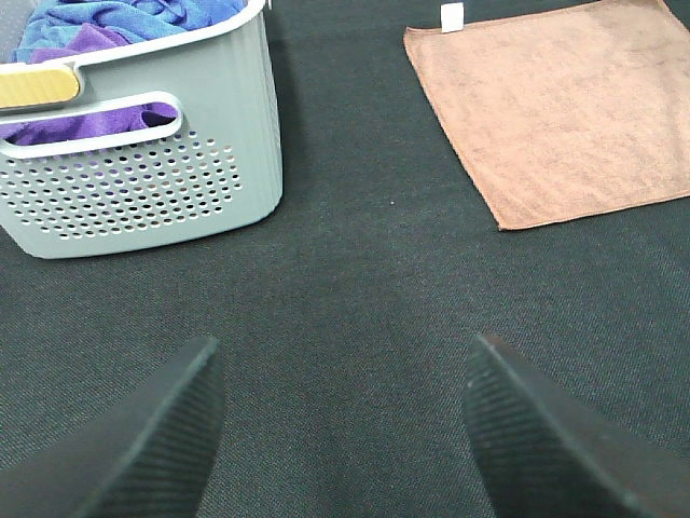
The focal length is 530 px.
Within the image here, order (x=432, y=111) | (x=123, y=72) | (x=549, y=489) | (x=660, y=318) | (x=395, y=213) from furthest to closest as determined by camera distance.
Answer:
(x=432, y=111), (x=395, y=213), (x=660, y=318), (x=123, y=72), (x=549, y=489)

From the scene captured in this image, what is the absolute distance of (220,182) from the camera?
1.379ft

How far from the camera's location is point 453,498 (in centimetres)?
33.0

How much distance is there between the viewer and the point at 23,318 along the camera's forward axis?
1.396 ft

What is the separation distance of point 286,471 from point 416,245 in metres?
0.207

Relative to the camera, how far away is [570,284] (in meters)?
0.426

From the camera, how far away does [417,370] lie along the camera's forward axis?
0.384 m

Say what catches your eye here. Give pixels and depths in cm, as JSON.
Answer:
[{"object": "purple cloth", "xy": [96, 120], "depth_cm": 37.0}]

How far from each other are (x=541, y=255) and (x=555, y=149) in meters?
0.136

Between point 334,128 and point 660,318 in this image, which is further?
point 334,128

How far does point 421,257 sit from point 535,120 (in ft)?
0.716

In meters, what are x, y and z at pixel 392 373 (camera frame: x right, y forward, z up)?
(0.036, 0.384, -0.100)

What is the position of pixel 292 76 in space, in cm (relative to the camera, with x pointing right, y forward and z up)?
(-5.9, 62.2, 18.6)

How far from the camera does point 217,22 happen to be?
53.6cm

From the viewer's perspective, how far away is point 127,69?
0.325 m

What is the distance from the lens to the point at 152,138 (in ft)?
1.203

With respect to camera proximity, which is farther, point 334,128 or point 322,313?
point 334,128

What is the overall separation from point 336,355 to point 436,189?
191mm
